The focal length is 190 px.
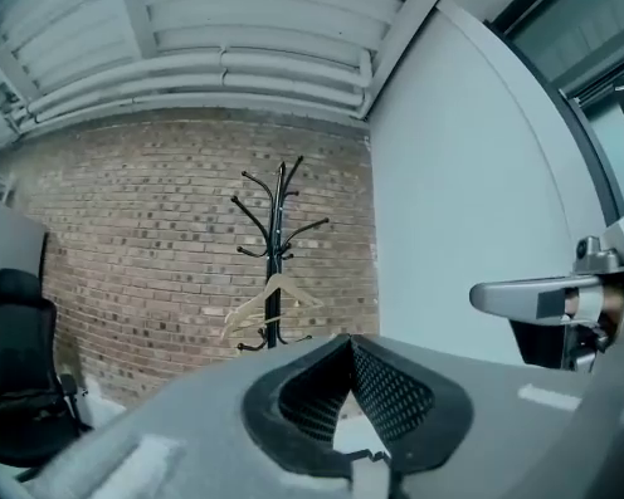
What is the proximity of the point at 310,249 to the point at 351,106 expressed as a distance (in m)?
1.067

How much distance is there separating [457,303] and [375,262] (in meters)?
0.650

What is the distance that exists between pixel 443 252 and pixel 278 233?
0.631m

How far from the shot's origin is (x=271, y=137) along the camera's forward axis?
121.1 cm

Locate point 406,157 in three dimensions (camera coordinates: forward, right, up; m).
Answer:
(0.864, 0.492, 0.495)

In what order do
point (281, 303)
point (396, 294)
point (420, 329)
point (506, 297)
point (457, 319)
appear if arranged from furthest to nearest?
point (281, 303), point (396, 294), point (420, 329), point (457, 319), point (506, 297)

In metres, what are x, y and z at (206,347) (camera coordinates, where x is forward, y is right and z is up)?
(0.949, -0.590, -0.532)

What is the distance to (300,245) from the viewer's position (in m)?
1.117

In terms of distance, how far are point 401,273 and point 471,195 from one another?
523 millimetres

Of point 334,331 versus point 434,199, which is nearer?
point 434,199

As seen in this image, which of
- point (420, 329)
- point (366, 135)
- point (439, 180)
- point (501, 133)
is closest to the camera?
point (501, 133)

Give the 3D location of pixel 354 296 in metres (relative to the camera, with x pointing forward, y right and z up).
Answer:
(1.113, 0.250, -0.285)

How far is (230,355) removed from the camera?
962 mm

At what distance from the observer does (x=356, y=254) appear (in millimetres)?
1160

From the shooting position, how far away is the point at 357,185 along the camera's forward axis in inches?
49.10

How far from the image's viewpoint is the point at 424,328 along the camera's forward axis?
2.280 ft

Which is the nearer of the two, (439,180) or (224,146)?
(439,180)

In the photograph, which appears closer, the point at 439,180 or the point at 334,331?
the point at 439,180

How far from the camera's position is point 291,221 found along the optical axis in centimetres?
113.5

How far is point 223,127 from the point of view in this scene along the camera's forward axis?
3.839 feet

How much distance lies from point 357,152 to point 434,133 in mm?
712

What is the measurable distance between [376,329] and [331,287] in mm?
405

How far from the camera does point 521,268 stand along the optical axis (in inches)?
12.44
